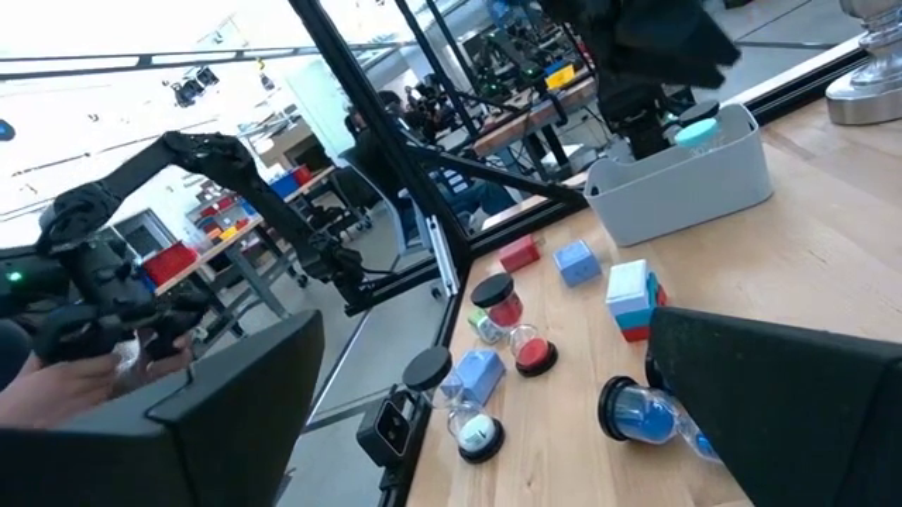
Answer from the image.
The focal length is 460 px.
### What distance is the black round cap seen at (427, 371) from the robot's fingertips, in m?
0.283 m

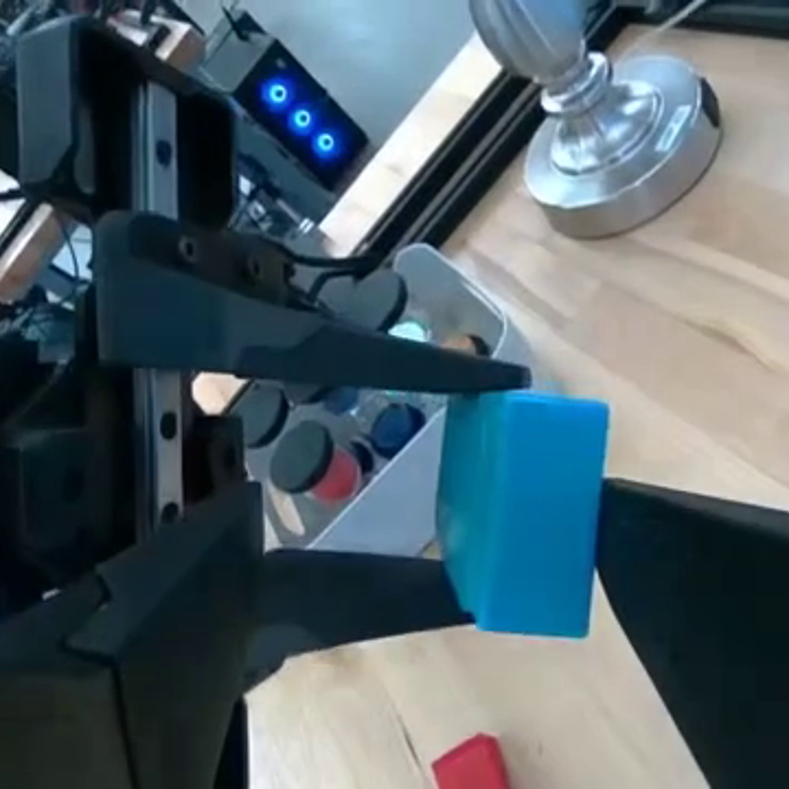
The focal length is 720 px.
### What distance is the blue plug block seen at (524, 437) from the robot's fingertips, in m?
0.018 m

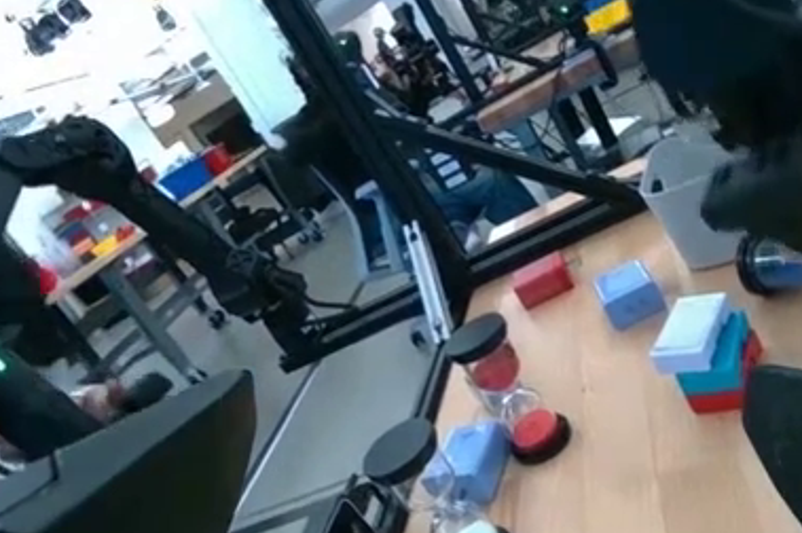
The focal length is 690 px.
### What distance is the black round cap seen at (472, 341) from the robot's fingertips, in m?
0.363 m

